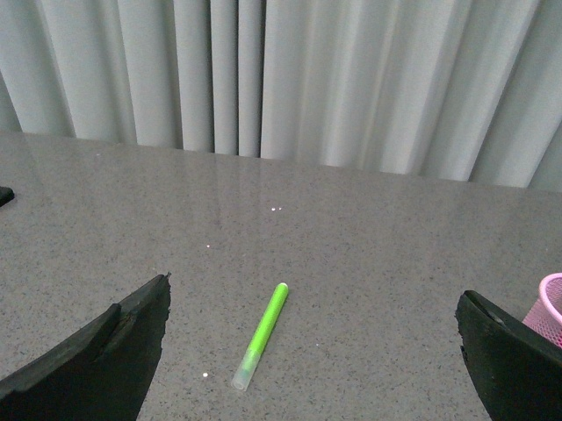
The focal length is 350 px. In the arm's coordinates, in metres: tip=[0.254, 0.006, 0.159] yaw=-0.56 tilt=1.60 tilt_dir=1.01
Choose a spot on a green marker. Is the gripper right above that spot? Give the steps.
Green marker: at (241, 381)
Spot straight below the gripper: below the image
Offset right in the image ≈ -0.038 m
Offset up in the image ≈ 0.130 m
Image right, in the arm's axes = (cos(yaw), sin(yaw)) = (cos(-0.56), sin(-0.56)) = (0.847, -0.531)
Image up, in the arm's axes = (-sin(yaw), cos(yaw)) = (0.531, 0.847)
Move = offset right × image right + offset up × image up = -0.038 × (0.847, -0.531) + 0.130 × (0.531, 0.847) = (0.037, 0.130) m
Target = tip + move = (0.254, 0.006) + (0.037, 0.130) = (0.291, 0.136) m
Length of the move = √(0.037² + 0.130²) = 0.135 m
Lined up (within 0.02 m)? 0.135 ≥ 0.02, so no
